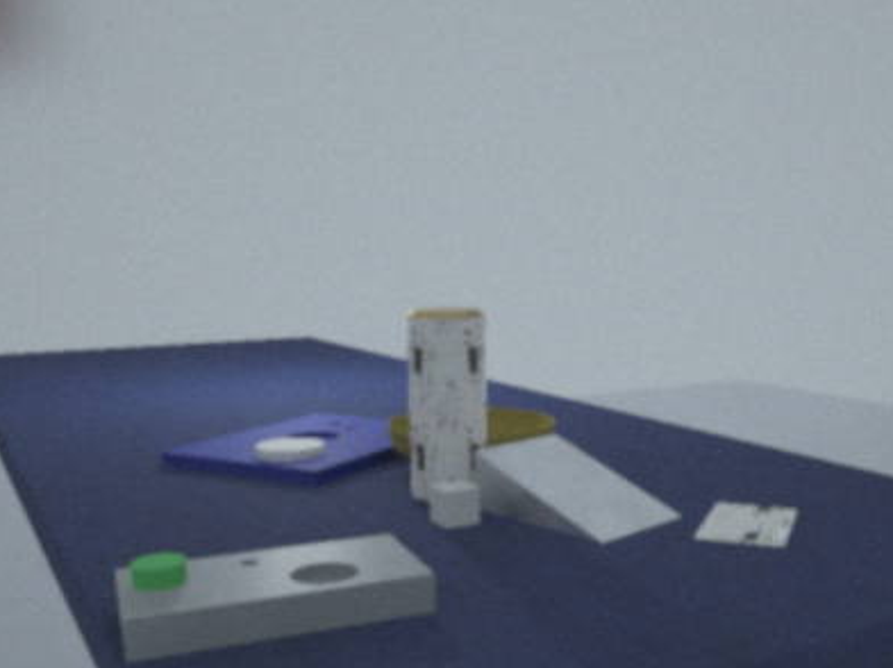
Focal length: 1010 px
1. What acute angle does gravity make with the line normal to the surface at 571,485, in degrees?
19
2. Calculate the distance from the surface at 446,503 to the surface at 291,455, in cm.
19.7
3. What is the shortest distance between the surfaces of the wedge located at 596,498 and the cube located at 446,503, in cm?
1.7
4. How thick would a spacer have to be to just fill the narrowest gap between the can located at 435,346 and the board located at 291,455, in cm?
8.1
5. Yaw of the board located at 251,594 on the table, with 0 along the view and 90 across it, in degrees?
70
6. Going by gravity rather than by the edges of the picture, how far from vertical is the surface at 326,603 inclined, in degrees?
1
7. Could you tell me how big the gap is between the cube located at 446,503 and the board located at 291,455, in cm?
13.1
